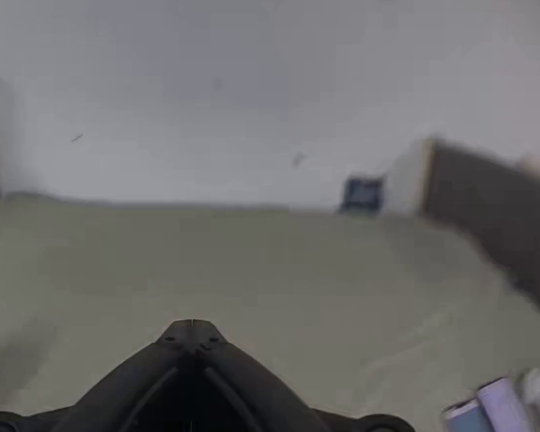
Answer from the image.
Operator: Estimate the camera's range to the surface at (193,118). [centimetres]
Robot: Close to 103.2 cm.
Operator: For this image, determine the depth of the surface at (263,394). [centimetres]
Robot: Depth: 6.7 cm.
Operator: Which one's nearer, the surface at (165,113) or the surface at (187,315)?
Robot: The surface at (187,315) is nearer.
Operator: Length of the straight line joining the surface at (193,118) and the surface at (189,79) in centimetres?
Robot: Best guess: 16.4 cm.
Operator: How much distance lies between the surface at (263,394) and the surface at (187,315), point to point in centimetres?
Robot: Estimated: 49.5 cm.
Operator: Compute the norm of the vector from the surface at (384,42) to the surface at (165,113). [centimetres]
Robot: Straight line: 100.1 cm.
